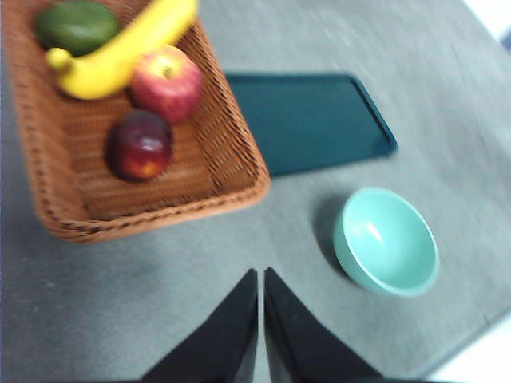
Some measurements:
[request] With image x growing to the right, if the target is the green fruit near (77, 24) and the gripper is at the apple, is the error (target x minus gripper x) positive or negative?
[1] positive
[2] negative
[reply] 2
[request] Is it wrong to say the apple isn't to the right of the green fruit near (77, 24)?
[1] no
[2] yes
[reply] 2
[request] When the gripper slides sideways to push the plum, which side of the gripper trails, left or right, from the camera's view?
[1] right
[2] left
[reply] 1
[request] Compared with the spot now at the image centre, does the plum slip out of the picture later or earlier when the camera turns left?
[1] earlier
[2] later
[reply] 2
